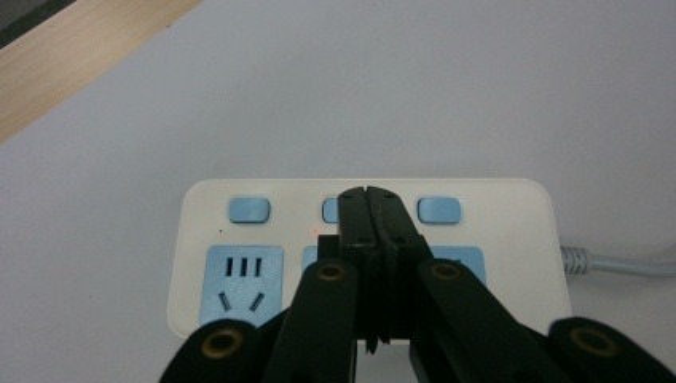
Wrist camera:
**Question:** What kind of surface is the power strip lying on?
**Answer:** It is lying on a plain, pale grey surface.

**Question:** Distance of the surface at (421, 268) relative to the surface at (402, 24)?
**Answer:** About 0.202 m.

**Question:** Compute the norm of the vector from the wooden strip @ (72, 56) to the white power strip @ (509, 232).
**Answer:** About 0.302 m.

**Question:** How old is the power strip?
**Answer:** Can't tell from the photo

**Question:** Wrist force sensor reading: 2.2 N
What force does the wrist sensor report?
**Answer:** 2.2 N

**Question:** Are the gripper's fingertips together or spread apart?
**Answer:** Together

